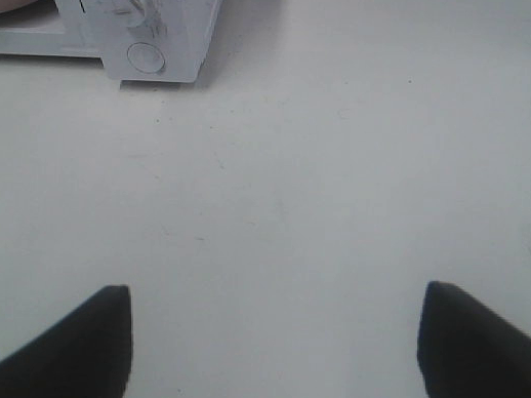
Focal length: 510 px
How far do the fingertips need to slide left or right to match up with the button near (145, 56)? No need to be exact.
Maybe 12 cm left.
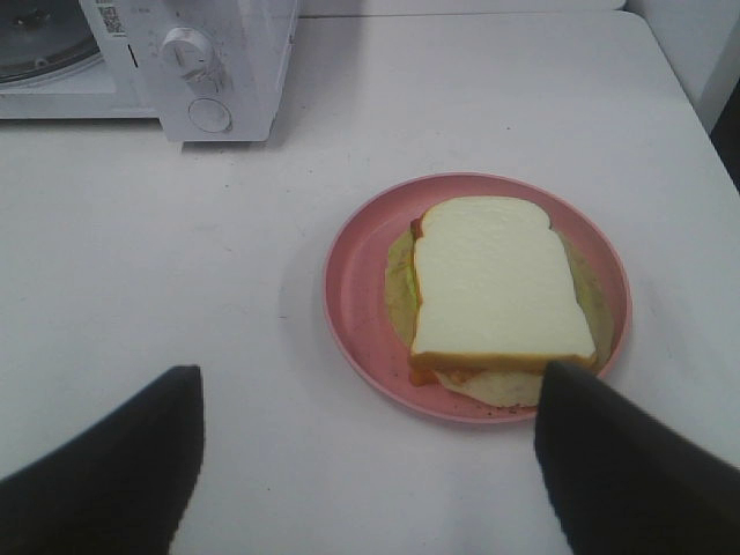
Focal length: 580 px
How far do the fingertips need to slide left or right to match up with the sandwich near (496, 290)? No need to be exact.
Maybe 9 cm right.
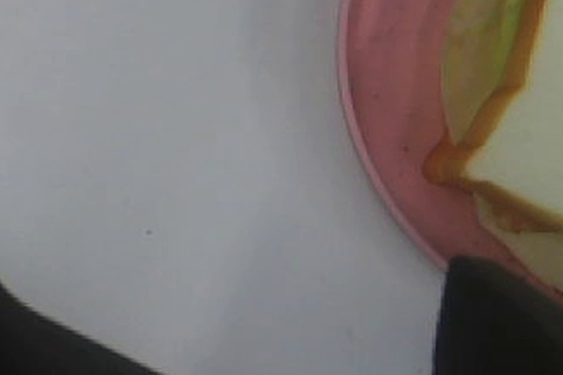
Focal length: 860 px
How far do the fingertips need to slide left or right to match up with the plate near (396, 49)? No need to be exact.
Maybe 9 cm right.
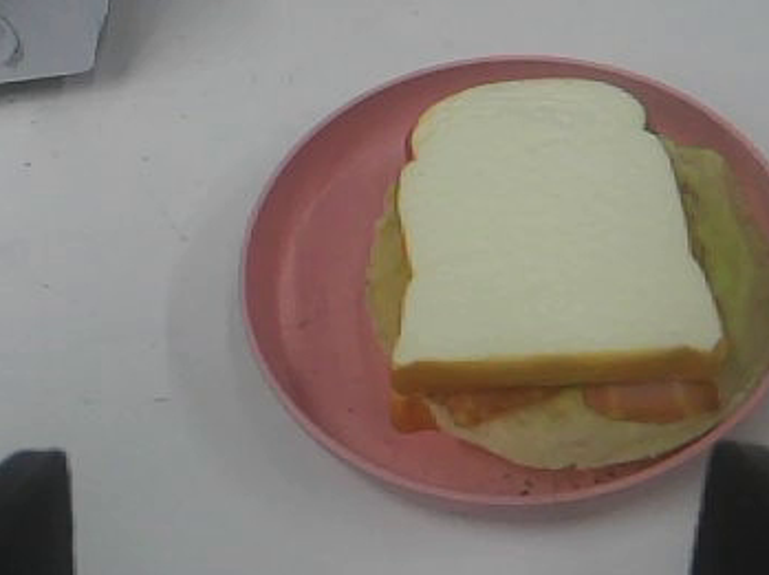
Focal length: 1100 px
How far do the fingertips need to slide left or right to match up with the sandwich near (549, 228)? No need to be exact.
Maybe 7 cm right.
